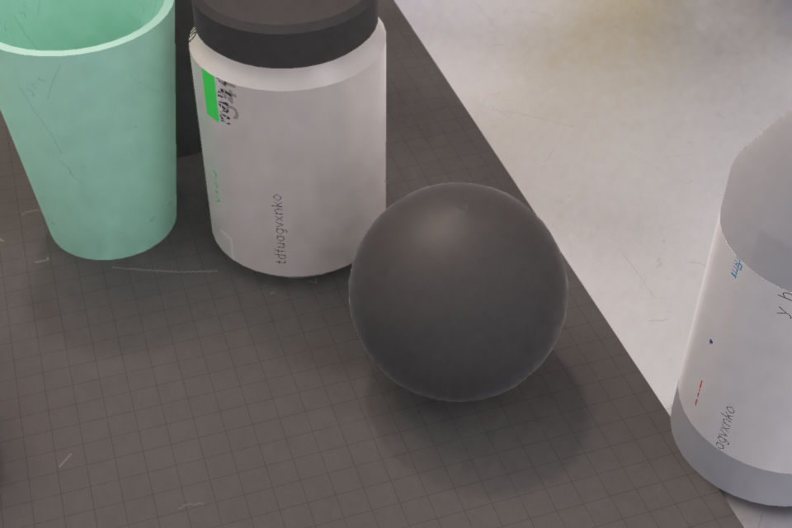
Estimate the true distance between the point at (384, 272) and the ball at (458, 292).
About 0.9in
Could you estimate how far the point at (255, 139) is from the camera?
About 14.5in
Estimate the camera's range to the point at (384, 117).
About 15.4in
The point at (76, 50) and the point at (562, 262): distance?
About 6.3in
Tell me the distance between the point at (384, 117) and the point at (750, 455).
About 6.2in
